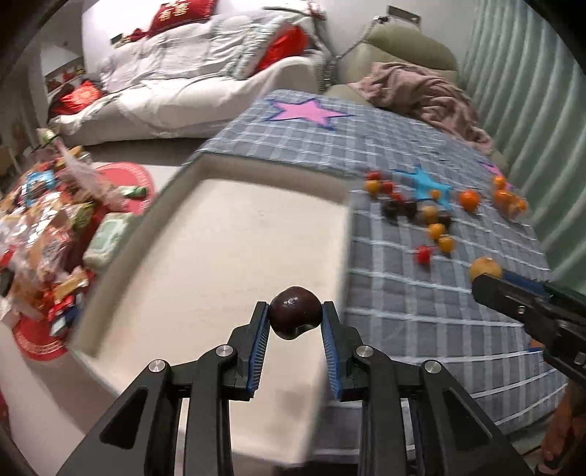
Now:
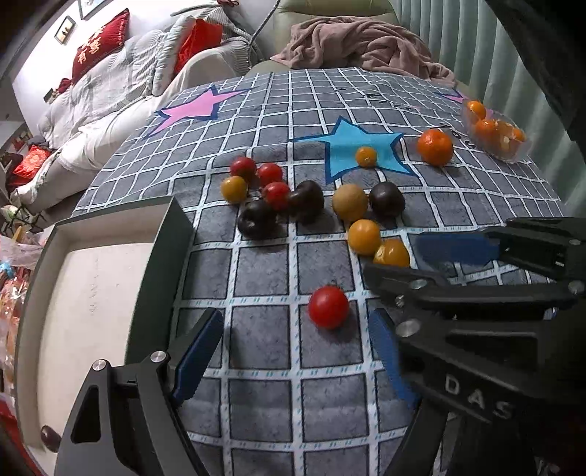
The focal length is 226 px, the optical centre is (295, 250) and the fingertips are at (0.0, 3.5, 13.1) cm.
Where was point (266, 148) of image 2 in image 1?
[383, 170]
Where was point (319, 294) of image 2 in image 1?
[422, 251]
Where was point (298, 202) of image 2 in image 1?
[408, 207]
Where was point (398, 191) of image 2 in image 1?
[449, 218]
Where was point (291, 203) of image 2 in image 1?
[405, 206]
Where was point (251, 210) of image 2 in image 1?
[392, 202]
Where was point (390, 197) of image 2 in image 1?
[446, 219]
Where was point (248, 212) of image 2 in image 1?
[391, 203]
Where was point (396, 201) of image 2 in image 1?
[448, 222]
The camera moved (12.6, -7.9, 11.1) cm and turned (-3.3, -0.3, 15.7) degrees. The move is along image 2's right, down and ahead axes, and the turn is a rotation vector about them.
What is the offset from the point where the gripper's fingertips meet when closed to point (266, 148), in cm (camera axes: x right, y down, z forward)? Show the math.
In image 1: (383, 170)
Lens distortion: too large to triangulate
Estimated depth ≈ 20.0 cm
Right of the camera ≈ -2.8 cm
Down from the camera ≈ -9.8 cm
From the fingertips = (right, down, depth) − fingertips = (-2.8, -9.8, 20.0) − (0.0, 3.5, 13.1) = (-2.8, -13.3, 6.9) cm
Would closing now pinch that exact spot? no
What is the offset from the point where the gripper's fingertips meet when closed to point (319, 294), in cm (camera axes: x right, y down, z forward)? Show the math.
In image 1: (422, 251)
Lens distortion: too large to triangulate
Estimated depth ≈ 11.4 cm
Right of the camera = (x − centre x) × depth / focal length = (319 − 295) × 11.4 / 226 = 1.2 cm
Down from the camera = (y − centre y) × depth / focal length = (294 − 250) × 11.4 / 226 = 2.2 cm
From the fingertips = (right, down, depth) − fingertips = (1.2, 2.2, 11.4) − (0.0, 3.5, 13.1) = (1.2, -1.3, -1.7) cm
Would closing now pinch that exact spot? maybe
